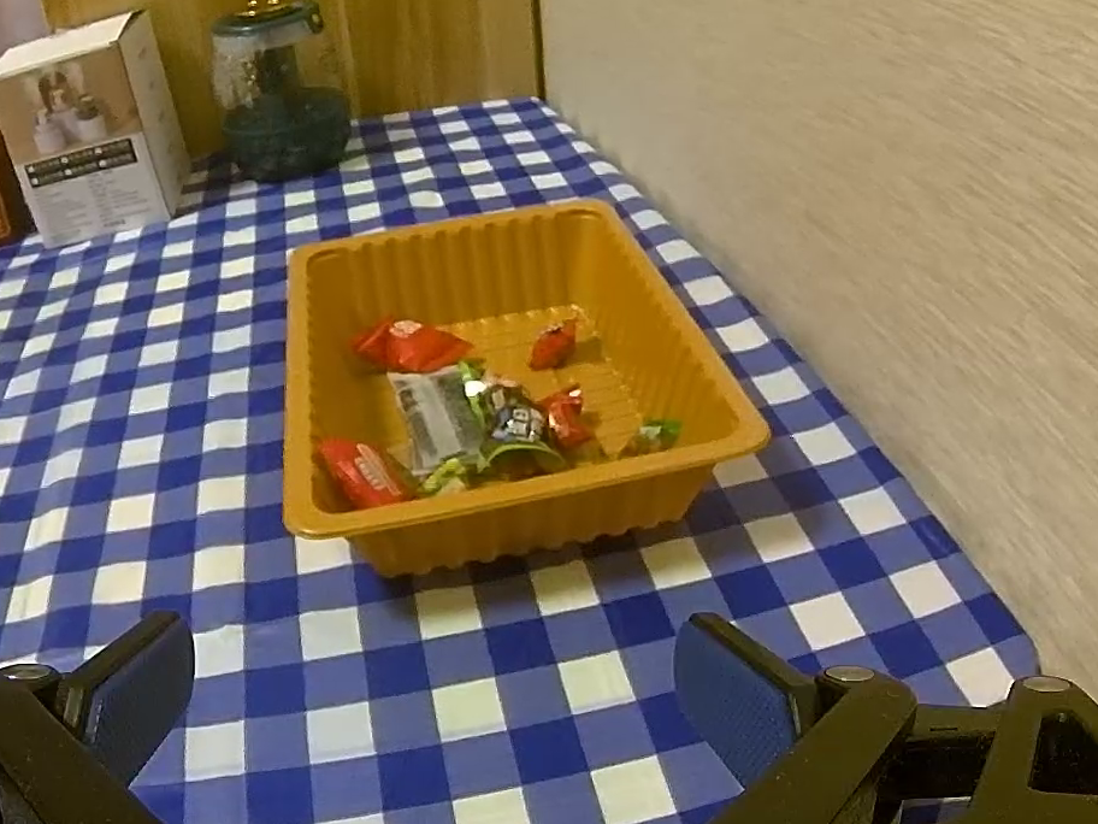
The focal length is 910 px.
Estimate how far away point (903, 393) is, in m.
0.430
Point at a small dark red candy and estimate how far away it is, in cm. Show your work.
Position in the image: (393, 345)
Endpoints: (353, 346), (470, 346)
Size in the image = 470 - 353 = 117 px
True size ≈ 7.2 cm
Depth = focal length * true size / size in the image = 910 * 7.2 / 117 = 56.0 cm
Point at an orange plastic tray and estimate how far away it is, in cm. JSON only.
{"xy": [494, 280], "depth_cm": 59.6}
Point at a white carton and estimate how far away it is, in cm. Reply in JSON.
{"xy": [86, 111], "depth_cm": 73.4}
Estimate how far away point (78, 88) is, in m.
0.719
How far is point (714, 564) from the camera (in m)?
0.410
